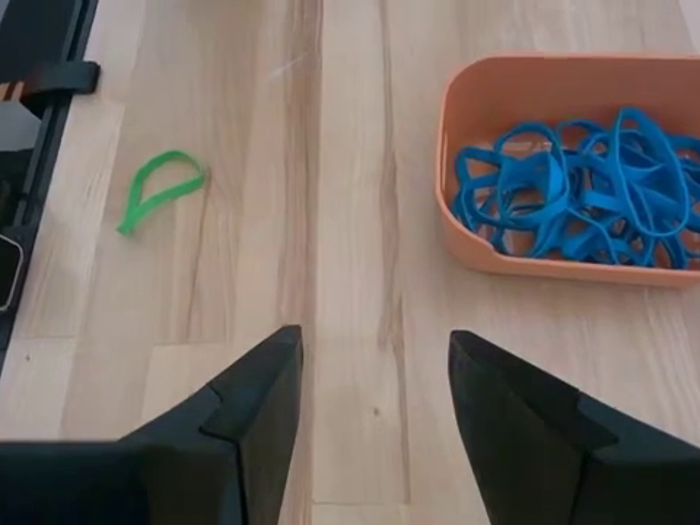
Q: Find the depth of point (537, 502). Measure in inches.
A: Around 2.8 in
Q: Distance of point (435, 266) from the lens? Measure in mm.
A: Around 263 mm
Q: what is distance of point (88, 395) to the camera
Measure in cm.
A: Around 25.5 cm
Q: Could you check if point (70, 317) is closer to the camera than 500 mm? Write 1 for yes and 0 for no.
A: 1
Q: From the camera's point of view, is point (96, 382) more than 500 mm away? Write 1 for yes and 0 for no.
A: 0
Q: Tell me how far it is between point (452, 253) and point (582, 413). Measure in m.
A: Around 0.194 m
